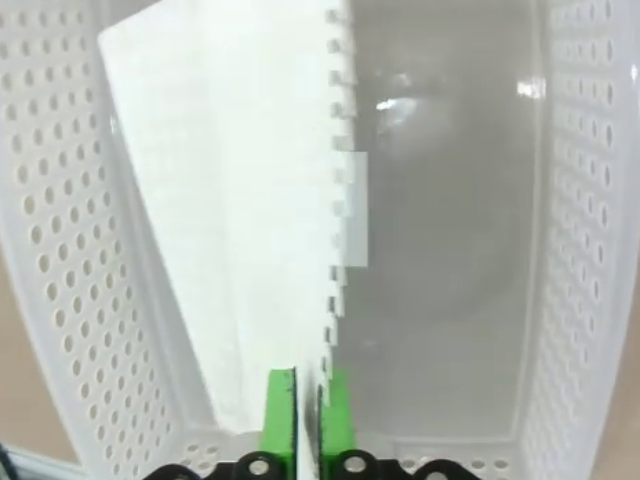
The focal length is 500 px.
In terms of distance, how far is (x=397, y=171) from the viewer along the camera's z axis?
0.667 ft

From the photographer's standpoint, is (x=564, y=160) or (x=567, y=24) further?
(x=564, y=160)

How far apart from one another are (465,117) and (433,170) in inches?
0.99

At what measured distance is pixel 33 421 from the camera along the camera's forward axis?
1.008 feet

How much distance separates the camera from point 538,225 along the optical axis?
0.199m

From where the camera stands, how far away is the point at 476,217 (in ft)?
0.670

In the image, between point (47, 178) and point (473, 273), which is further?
point (473, 273)

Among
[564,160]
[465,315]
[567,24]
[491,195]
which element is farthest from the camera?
[465,315]

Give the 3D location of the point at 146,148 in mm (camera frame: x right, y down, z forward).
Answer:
(-77, -41, 213)

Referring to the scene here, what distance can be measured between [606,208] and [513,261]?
0.247ft

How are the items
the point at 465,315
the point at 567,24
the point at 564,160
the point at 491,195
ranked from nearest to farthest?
the point at 567,24 → the point at 564,160 → the point at 491,195 → the point at 465,315

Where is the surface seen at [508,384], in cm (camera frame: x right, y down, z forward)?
(9.3, 7.1, 23.0)

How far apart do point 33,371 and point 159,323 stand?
0.396ft

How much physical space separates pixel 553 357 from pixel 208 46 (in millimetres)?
191

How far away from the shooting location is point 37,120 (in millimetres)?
173

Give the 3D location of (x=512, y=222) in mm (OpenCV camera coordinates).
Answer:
(81, -8, 202)

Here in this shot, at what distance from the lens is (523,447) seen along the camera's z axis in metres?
0.229

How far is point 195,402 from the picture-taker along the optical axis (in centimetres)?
26.7

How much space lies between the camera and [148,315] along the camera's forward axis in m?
0.247

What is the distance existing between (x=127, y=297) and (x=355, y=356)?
0.115 meters

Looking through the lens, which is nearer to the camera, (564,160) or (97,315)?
(564,160)

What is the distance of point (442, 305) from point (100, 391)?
0.526 feet

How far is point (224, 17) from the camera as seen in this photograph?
185mm
